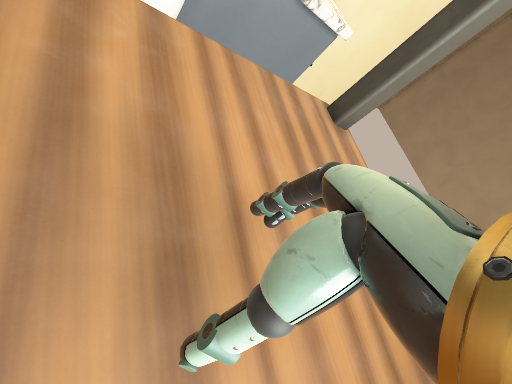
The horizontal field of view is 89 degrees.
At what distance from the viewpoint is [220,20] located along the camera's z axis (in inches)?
41.21

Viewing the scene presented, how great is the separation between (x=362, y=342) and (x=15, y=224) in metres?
0.29

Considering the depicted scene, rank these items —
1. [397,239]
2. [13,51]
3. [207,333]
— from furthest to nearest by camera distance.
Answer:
[13,51] → [207,333] → [397,239]

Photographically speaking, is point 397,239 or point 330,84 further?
point 330,84

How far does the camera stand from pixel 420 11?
153.2 cm

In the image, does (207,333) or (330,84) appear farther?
(330,84)

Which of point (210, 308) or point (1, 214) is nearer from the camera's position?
point (1, 214)

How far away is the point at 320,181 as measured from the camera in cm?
12.2

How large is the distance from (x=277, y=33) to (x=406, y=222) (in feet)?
4.30

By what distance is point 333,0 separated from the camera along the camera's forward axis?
1.34 meters

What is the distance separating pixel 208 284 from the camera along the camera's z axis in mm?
184

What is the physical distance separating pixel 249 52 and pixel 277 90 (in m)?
0.93

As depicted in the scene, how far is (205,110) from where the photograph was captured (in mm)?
276

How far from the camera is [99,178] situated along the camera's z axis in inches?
6.75

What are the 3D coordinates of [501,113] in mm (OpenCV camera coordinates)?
(3561, -1139, 3760)

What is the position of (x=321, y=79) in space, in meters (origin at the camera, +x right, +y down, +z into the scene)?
(0.460, -0.791, 1.822)

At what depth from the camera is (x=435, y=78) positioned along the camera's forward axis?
14.542ft

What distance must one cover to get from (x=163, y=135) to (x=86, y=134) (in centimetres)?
5.8

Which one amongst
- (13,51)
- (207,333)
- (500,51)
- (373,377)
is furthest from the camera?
(500,51)

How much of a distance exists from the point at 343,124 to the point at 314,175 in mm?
434

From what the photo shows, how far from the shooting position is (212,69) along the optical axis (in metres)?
0.32

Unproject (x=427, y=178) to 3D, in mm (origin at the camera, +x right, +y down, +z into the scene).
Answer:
(2903, -228, 4387)

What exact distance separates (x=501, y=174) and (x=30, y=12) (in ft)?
16.67
